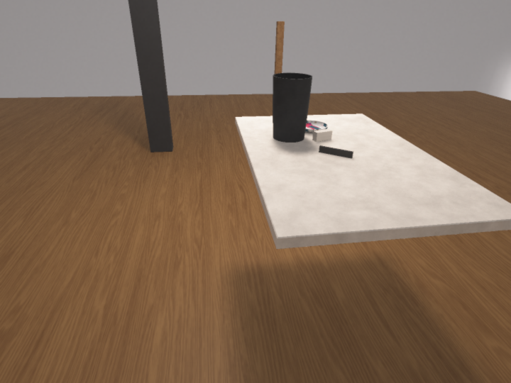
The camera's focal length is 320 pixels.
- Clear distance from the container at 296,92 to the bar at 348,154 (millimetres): 104 mm
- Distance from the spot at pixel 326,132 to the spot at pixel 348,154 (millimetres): 164 mm
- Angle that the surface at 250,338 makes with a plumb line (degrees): 90 deg
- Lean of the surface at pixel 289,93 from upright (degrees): 2 deg
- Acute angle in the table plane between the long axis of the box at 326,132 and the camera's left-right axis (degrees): 25 deg
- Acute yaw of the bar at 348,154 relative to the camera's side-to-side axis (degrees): 28 deg
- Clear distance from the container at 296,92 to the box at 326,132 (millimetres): 28 mm
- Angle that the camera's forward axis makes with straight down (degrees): 62 deg
